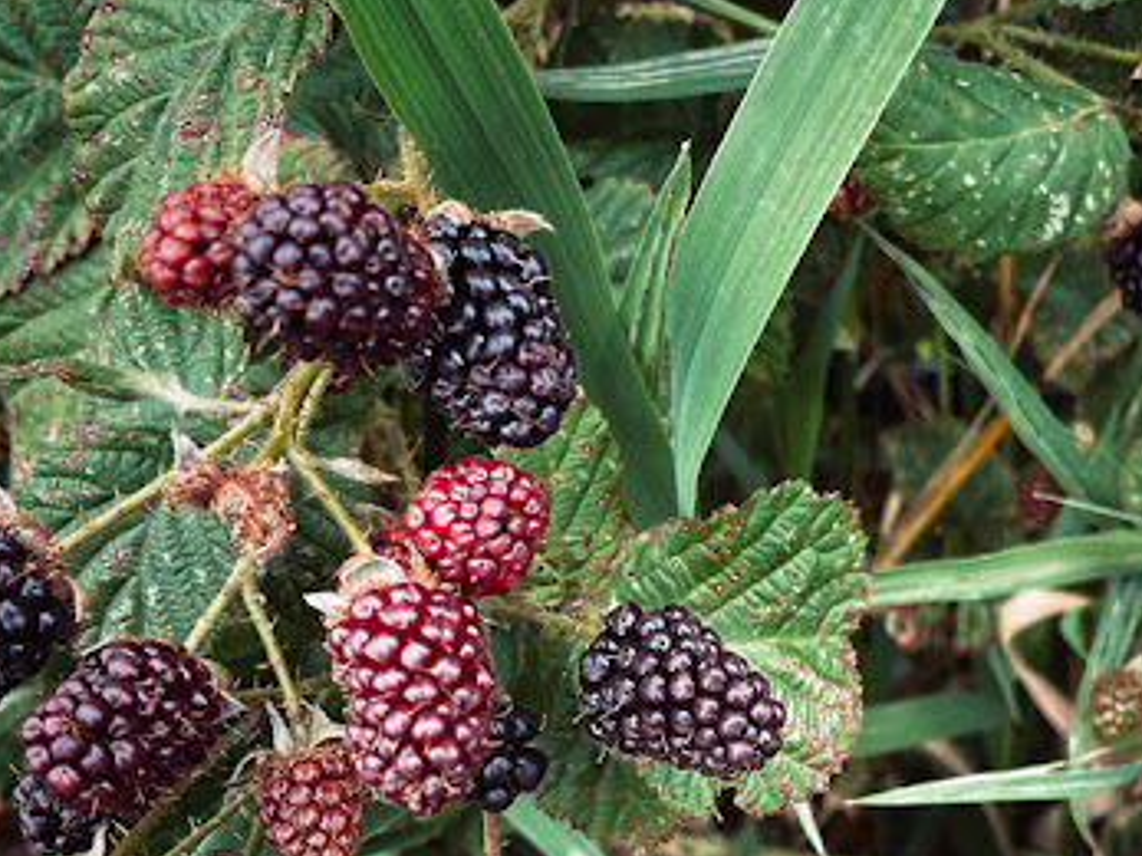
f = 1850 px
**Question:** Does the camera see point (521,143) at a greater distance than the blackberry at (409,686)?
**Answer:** yep

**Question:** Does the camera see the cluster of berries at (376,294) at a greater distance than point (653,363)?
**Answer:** nope

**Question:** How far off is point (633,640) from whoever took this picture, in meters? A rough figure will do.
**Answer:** 0.16 meters

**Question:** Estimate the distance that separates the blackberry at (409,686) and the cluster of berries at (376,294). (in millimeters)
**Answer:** 30 millimeters

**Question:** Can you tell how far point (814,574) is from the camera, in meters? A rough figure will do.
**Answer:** 0.17 meters

